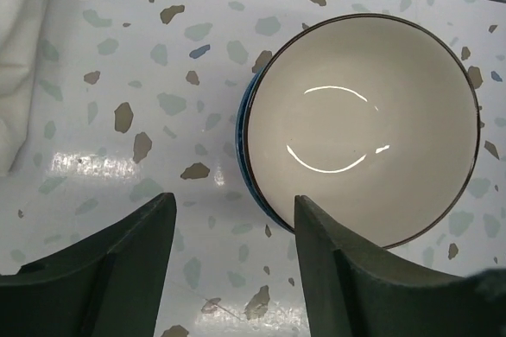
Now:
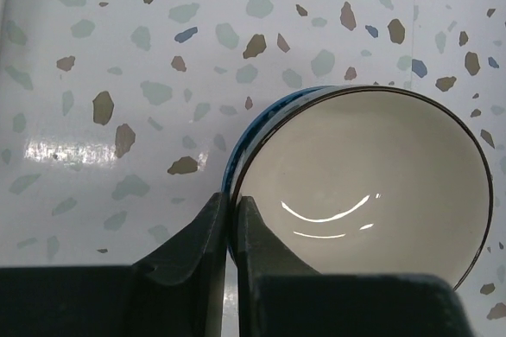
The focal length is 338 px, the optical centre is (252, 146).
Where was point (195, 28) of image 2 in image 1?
[208, 46]
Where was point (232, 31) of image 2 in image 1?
[242, 48]
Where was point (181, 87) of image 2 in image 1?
[194, 99]
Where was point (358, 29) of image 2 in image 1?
hidden
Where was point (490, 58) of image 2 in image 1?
[492, 72]
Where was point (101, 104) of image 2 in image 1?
[122, 114]
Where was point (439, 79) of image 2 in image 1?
hidden
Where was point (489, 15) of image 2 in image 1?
[491, 31]
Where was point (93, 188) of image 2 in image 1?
[113, 190]
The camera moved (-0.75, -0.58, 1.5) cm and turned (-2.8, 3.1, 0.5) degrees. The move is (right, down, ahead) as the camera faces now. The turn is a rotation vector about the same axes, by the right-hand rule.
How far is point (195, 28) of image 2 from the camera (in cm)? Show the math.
In image 1: (208, 46)
Lens distortion: small
Without the rotation = (208, 46) rotated by (2.8, -3.1, -0.5) degrees = (187, 27)
Shift in x = 187 - 195 = -8 px, too small to triangulate
Depth by eye ~ 21.8 cm
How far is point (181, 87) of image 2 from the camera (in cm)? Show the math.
In image 1: (194, 99)
Lens distortion: small
Without the rotation = (194, 99) rotated by (2.8, -3.1, -0.5) degrees = (174, 82)
Shift in x = 174 - 181 = -7 px, too small to triangulate
Depth by eye ~ 21.5 cm
